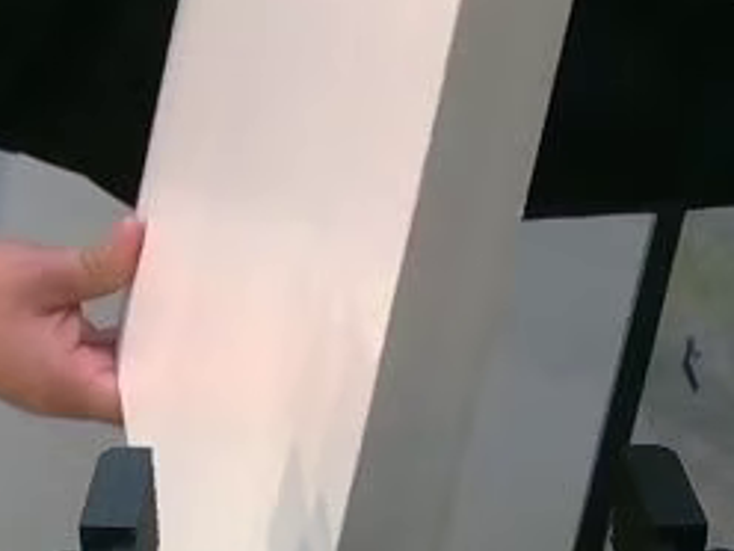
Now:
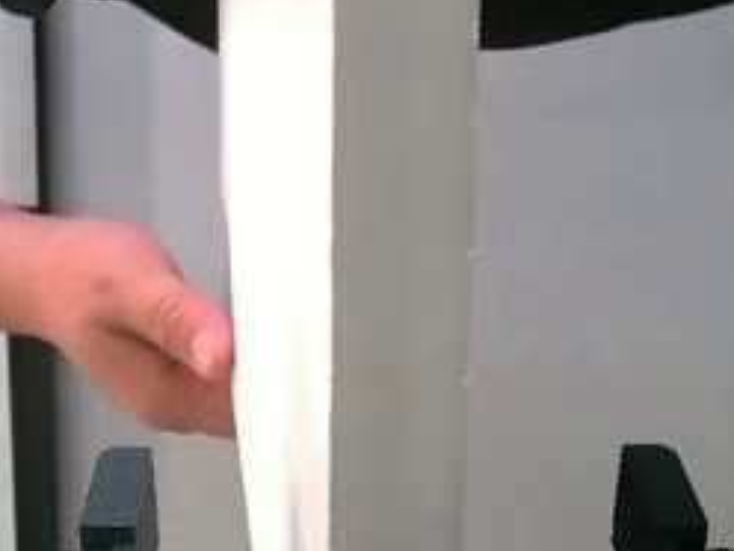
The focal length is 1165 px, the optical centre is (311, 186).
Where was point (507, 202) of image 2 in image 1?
hidden
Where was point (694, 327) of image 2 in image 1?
[491, 444]
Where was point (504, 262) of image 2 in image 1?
hidden
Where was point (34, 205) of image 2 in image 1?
out of view
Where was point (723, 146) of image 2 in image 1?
[547, 278]
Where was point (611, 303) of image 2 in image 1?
hidden
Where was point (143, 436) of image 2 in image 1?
out of view
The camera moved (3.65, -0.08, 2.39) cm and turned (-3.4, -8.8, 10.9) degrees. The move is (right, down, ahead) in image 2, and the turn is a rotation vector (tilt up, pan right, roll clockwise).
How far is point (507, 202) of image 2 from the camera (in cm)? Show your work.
In image 1: hidden, so can't triangulate
Depth ≈ 143.1 cm
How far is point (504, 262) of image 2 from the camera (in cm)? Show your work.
In image 1: hidden, so can't triangulate
Depth ≈ 144.2 cm
